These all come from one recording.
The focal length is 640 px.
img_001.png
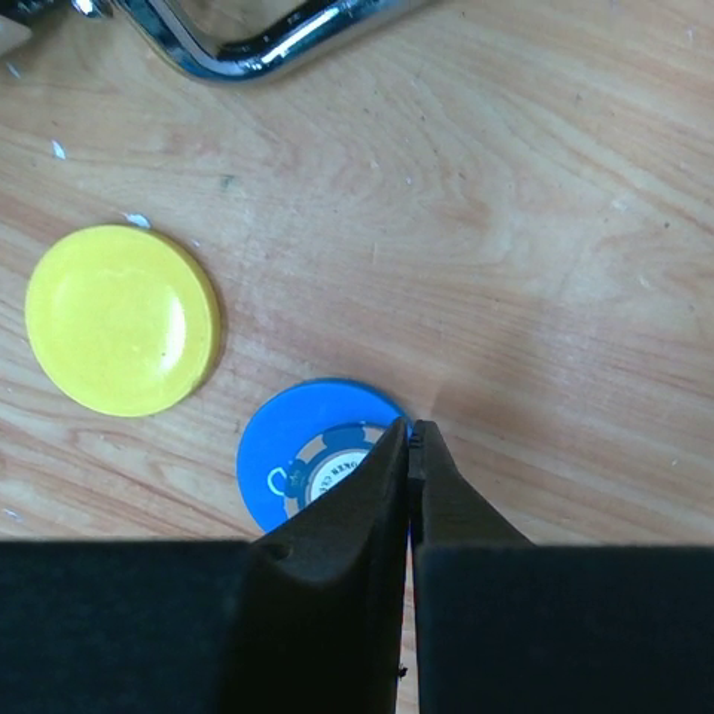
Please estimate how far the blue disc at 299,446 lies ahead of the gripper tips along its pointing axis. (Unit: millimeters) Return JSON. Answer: {"answer_mm": 7}
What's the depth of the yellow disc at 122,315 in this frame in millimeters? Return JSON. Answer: {"answer_mm": 162}
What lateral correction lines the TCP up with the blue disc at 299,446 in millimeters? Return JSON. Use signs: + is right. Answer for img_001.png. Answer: {"right_mm": -31}
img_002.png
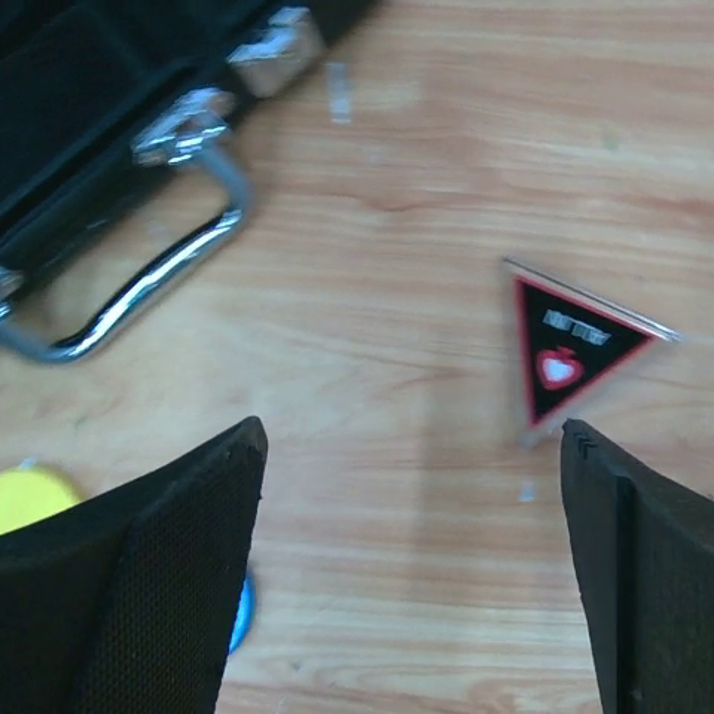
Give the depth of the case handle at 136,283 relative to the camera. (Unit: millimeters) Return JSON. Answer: {"answer_mm": 237}
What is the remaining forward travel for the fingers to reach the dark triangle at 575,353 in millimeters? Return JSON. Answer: {"answer_mm": 66}
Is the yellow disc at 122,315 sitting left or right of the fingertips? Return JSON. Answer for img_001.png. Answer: {"answer": "left"}
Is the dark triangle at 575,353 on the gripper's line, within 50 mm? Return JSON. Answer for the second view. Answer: {"answer": false}
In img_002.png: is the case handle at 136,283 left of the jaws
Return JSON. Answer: {"answer": true}
